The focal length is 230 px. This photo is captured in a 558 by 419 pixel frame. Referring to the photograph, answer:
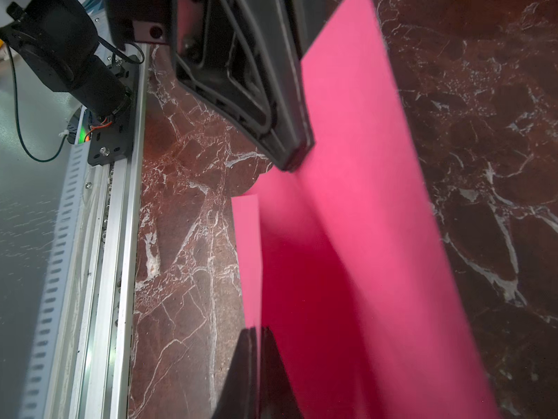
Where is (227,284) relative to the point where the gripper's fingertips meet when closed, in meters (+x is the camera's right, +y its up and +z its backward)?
(-0.043, -0.021, -0.139)

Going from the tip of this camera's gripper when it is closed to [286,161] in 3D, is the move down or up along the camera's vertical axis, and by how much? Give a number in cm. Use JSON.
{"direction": "up", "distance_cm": 6.4}

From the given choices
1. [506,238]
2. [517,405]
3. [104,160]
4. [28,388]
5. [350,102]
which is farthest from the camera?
[104,160]

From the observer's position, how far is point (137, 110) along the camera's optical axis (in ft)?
1.140

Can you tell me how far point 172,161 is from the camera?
0.991 ft

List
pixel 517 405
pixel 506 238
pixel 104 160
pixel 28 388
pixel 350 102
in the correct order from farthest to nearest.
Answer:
pixel 104 160
pixel 28 388
pixel 506 238
pixel 517 405
pixel 350 102

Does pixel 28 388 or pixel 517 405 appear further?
pixel 28 388

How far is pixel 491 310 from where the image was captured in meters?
0.195

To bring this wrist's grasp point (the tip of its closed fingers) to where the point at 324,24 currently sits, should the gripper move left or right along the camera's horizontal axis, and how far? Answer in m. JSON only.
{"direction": "right", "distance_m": 0.024}

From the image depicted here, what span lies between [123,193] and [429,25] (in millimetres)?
429

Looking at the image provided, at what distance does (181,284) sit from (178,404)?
98 millimetres

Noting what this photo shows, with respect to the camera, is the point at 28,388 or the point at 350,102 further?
the point at 28,388

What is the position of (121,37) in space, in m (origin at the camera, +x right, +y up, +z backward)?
(-0.073, 0.074, -0.100)

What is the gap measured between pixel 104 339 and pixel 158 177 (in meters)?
0.185

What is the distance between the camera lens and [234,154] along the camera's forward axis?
287 millimetres

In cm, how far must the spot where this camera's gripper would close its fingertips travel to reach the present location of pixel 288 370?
2.3

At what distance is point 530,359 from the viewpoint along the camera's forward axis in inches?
7.19

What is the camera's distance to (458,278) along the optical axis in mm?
205

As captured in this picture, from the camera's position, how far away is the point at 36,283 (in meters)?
0.272

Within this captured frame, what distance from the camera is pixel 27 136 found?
0.381m

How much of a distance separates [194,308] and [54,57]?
0.303 metres

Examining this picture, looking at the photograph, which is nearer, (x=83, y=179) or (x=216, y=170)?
(x=216, y=170)

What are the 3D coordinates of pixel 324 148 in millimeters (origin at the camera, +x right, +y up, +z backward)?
(13, 17, -71)

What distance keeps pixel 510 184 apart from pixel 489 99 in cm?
8.5

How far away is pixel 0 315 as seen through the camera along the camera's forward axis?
10.44 inches

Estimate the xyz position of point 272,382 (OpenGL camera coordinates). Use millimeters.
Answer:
(-2, -45, -67)

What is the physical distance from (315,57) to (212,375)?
0.790 feet
